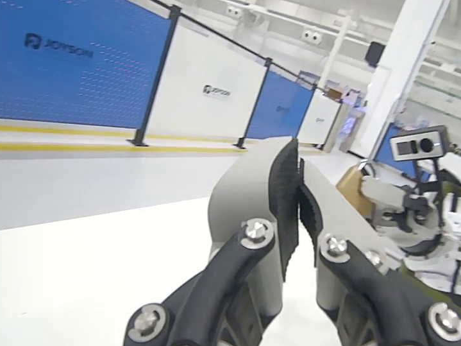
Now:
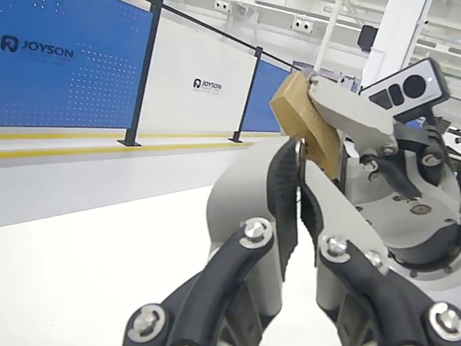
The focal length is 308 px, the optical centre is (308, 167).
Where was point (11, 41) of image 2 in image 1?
[35, 39]
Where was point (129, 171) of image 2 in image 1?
[137, 170]
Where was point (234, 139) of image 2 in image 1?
[238, 145]
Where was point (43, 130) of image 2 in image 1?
[56, 125]
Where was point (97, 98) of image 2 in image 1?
[110, 98]
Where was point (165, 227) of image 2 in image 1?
[186, 235]
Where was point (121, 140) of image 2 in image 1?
[130, 140]
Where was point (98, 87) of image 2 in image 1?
[112, 87]
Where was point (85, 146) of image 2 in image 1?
[95, 143]
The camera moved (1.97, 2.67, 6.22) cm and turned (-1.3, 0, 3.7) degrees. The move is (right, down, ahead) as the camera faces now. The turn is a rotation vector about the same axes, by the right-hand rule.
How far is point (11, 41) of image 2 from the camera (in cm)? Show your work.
Same point in image 1: (35, 39)
Lens distortion: too large to triangulate
Estimated depth ≈ 155.7 cm
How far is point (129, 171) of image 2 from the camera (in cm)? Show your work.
Same point in image 1: (137, 170)
Lens distortion: small
Without the rotation = (137, 170) rotated by (1.3, 0, -3.7) degrees = (137, 174)
Disparity in x = 137 - 129 = 8 px, too small to triangulate
Estimated depth ≈ 199.5 cm
